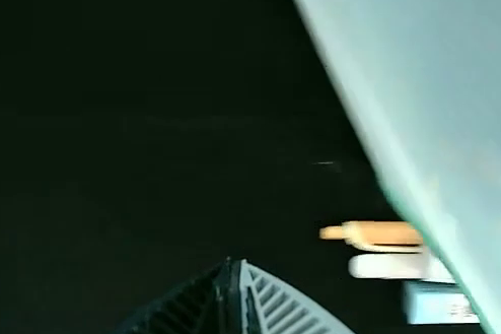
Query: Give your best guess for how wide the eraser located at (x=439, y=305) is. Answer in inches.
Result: That'd be about 0.8 in.
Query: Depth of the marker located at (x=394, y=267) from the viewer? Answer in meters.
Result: 0.223 m.
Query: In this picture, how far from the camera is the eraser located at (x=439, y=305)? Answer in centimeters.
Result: Roughly 22.6 cm from the viewpoint.
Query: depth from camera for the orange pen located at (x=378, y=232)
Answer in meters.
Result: The depth is 0.218 m.
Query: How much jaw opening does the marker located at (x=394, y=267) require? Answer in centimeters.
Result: I'd estimate 1.2 cm.
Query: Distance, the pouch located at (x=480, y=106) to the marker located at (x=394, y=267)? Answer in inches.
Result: That's roughly 3.3 in.
